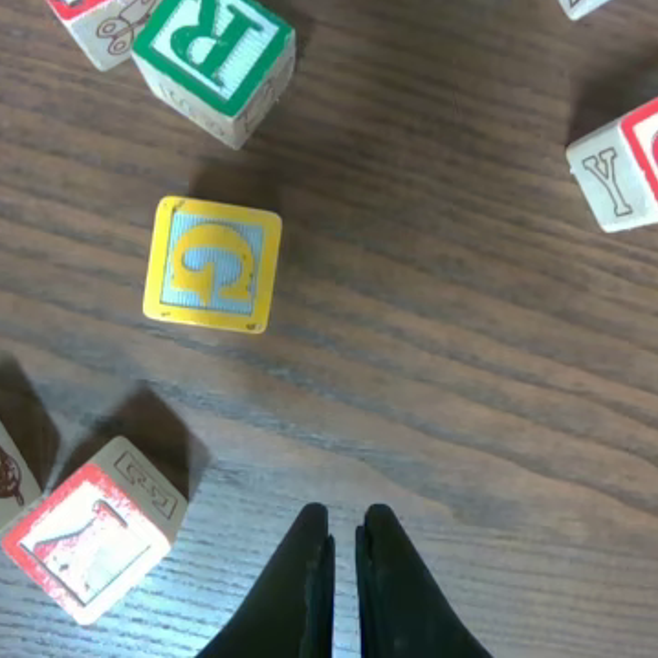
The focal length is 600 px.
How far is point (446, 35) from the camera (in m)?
0.179
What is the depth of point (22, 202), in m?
0.167
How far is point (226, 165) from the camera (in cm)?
17.3
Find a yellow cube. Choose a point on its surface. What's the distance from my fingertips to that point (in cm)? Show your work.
Where the fingertips would meet: pixel (334, 539), depth ≈ 9.5 cm
Yellow cube: pixel (215, 239), depth ≈ 14.4 cm
Forward = object depth - fingertip depth = 14.4 - 9.5 = 4.9 cm
Right of the fingertips ≈ -2.9 cm
Down from the fingertips ≈ -5.5 cm
Distance = √(forward² + right² + down²) = √(4.9² + (-2.9)² + (-5.5)²) = 7.9 cm
